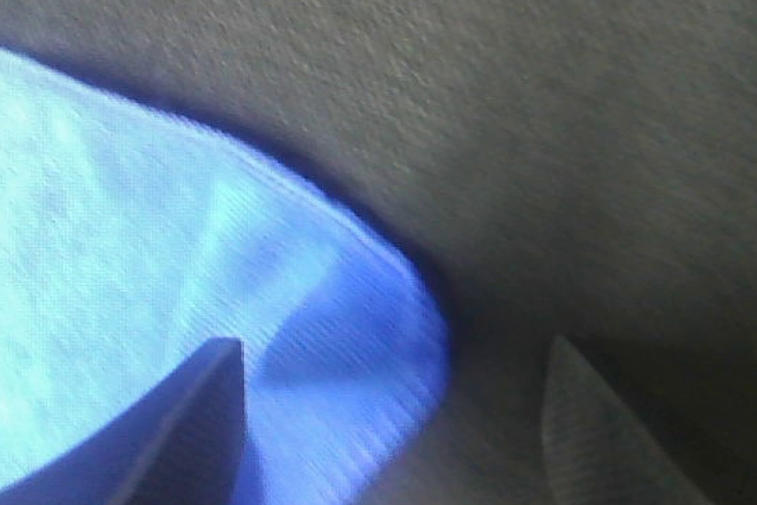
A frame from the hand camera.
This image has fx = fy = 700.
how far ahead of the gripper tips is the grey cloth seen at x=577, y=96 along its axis 0.9 centimeters.
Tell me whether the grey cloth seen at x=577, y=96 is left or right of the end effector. Right.
